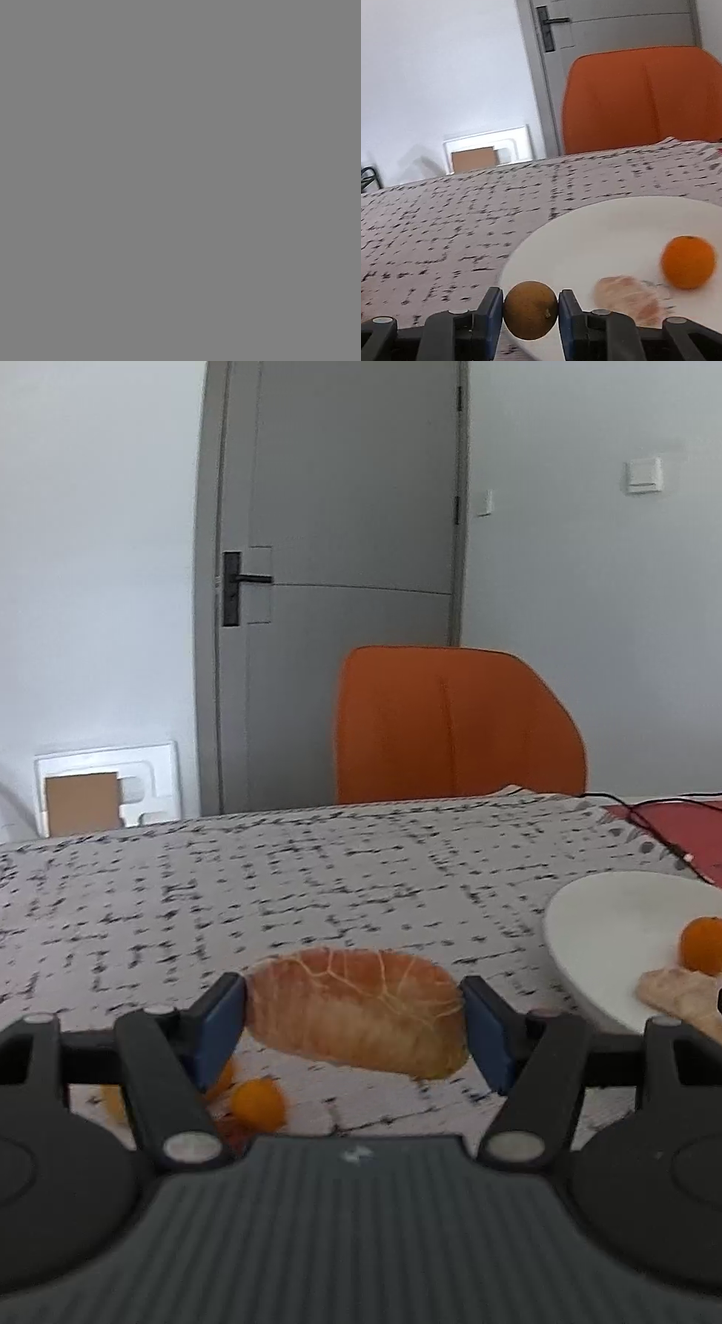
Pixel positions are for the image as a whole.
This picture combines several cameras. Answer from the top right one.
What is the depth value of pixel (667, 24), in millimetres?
1548 mm
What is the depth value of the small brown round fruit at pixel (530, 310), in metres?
0.118 m
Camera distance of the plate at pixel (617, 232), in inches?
11.9 in
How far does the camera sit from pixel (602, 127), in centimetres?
75.7 cm
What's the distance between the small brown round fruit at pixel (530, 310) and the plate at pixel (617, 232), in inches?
7.8 in
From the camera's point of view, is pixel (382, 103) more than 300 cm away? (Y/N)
N
